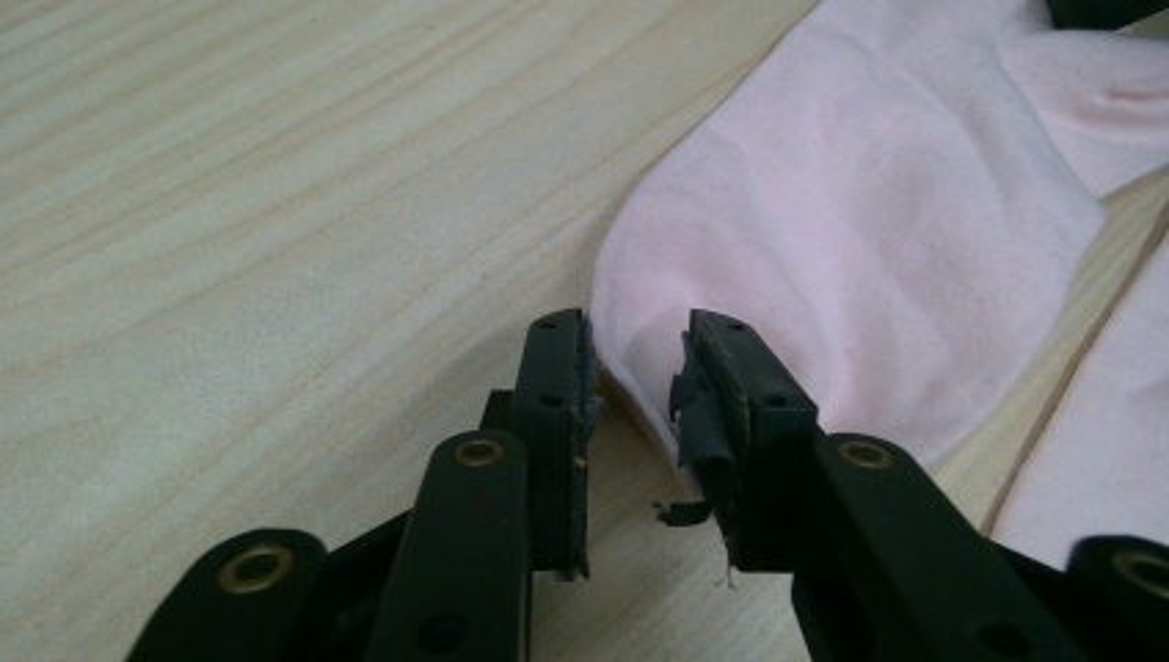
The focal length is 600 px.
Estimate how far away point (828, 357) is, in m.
0.106
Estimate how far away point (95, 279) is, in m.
0.107
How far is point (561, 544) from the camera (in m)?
0.070
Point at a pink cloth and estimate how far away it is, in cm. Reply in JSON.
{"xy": [869, 213], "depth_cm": 12.0}
